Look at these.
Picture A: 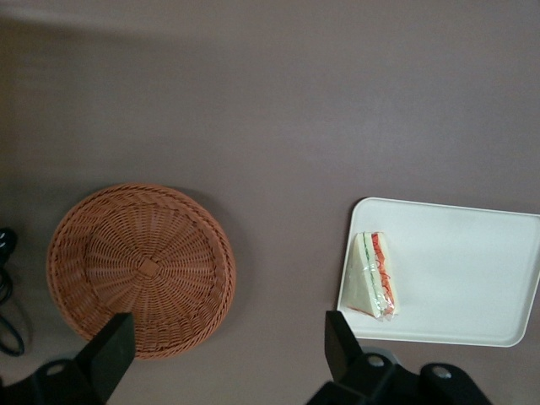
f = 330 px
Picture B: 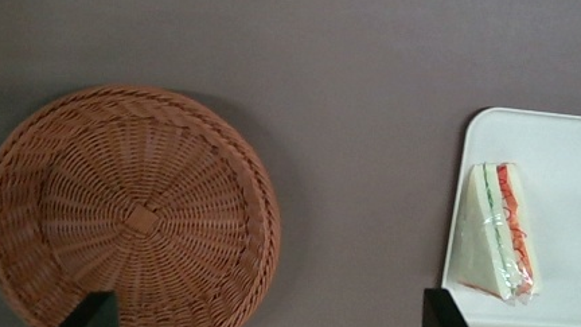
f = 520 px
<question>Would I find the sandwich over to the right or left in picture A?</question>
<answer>right</answer>
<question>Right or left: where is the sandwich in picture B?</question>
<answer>right</answer>
